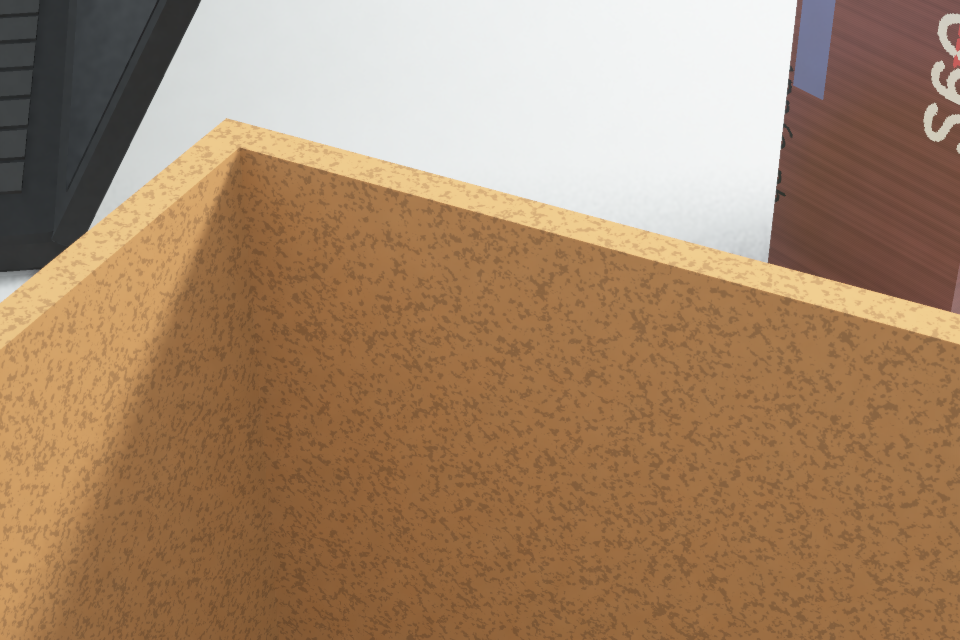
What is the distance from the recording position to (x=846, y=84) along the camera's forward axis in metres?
0.428

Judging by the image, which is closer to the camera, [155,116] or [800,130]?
[800,130]

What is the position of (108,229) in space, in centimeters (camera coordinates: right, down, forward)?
(-4.8, -1.2, 24.5)

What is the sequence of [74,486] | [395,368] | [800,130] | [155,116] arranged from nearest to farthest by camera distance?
[74,486] < [395,368] < [800,130] < [155,116]

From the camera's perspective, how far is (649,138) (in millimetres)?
600

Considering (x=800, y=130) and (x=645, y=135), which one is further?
(x=645, y=135)

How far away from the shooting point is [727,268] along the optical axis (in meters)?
0.239

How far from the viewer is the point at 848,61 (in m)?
0.425

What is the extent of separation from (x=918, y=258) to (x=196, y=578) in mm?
210

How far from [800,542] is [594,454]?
0.030 metres

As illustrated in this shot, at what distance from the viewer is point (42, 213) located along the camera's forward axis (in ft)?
1.774

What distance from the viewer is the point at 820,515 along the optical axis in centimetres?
25.0

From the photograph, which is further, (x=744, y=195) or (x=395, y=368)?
(x=744, y=195)

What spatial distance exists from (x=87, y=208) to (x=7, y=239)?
2.5 cm

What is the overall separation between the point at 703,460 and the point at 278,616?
0.303 ft

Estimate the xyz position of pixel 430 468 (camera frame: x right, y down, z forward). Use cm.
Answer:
(-0.7, 2.2, 27.9)

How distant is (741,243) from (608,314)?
0.310m

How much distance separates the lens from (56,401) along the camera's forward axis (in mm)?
238

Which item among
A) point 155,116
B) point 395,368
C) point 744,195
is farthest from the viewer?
point 155,116

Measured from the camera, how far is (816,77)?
17.11 inches

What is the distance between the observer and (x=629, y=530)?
0.877 feet

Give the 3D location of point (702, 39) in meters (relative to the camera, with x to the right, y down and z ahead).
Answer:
(0.076, -0.096, 0.654)

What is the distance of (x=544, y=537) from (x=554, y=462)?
15 millimetres
